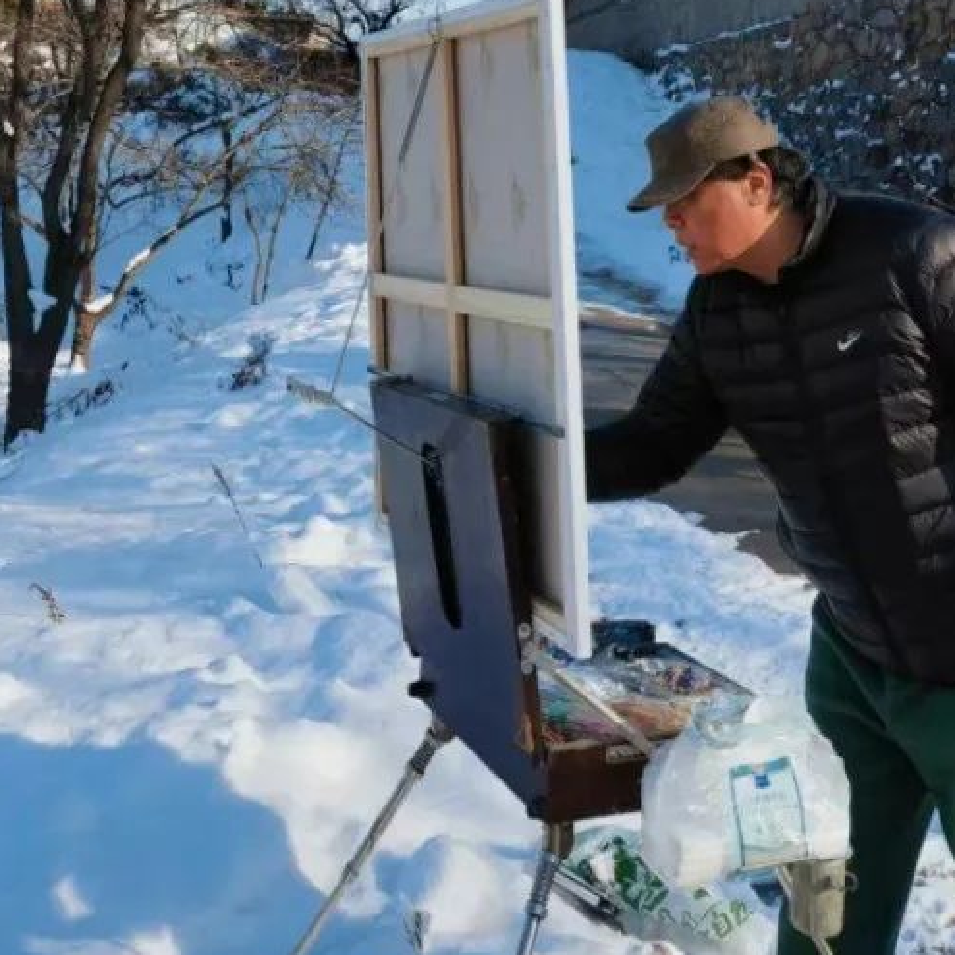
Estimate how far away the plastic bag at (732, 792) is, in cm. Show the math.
Edge pixels: (641, 792), (849, 792)
Actual span ≈ 28.7 cm
Span in the image = 849 - 641 = 208 px
Focal length ≈ 1510 px
Depth = focal length * actual span / span in the image = 1510 * 28.7 / 208 = 208.4 cm
